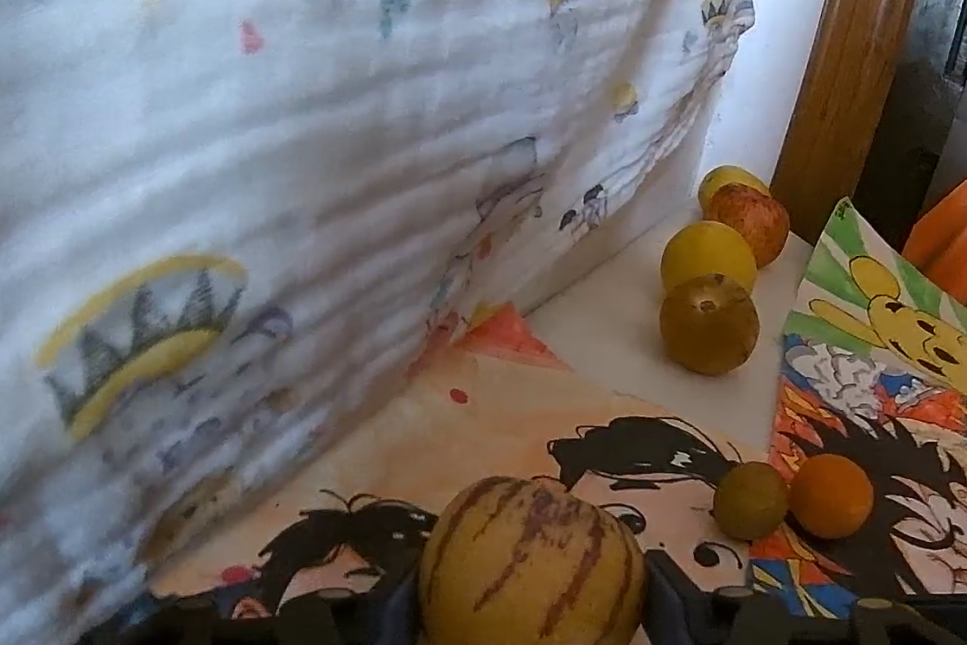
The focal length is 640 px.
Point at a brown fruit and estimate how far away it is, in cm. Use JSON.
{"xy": [530, 579], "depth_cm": 11.5}
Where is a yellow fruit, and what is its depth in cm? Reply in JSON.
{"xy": [702, 247], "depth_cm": 32.9}
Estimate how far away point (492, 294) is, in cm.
21.2
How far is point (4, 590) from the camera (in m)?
0.066
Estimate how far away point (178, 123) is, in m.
0.068
